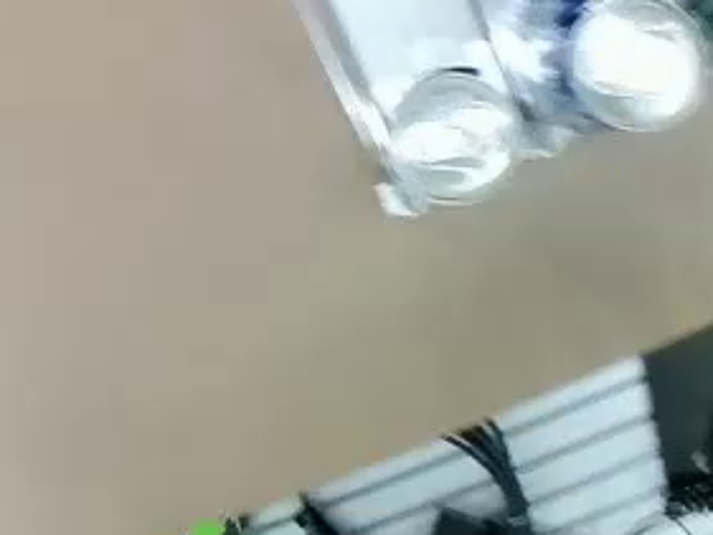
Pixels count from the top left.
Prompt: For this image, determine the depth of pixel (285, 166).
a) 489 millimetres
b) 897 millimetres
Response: a

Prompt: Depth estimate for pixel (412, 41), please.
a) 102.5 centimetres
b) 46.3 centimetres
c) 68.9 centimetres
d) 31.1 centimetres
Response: b

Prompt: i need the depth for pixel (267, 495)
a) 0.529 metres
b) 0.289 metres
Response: a

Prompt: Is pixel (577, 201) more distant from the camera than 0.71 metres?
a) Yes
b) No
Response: b

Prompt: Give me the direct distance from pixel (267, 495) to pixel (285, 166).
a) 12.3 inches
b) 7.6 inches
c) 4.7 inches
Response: b

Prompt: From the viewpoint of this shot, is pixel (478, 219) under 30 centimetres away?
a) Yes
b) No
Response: b

